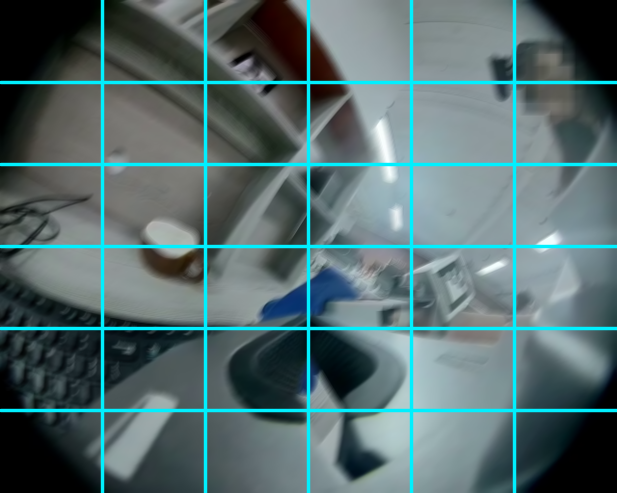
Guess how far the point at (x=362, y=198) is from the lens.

About 4.363 meters.

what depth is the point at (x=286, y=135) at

About 0.251 meters.

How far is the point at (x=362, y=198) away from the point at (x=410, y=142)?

About 2.681 meters.

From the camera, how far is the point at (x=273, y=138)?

About 0.288 meters.

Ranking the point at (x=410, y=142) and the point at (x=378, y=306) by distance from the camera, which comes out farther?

The point at (x=410, y=142).

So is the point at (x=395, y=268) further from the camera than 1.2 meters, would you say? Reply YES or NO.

YES.

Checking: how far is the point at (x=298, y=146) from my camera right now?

About 0.273 meters.

